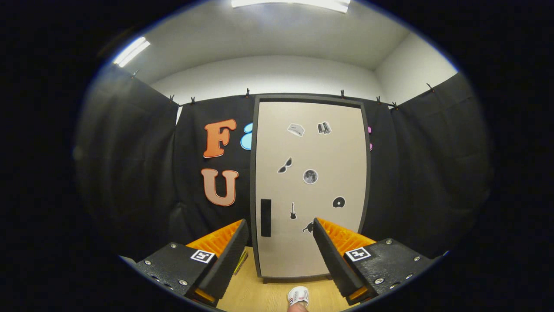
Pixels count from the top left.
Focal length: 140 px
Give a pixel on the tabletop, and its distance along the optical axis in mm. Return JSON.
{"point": null, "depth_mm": null}

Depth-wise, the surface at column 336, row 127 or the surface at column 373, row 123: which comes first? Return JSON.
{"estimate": "surface at column 336, row 127"}

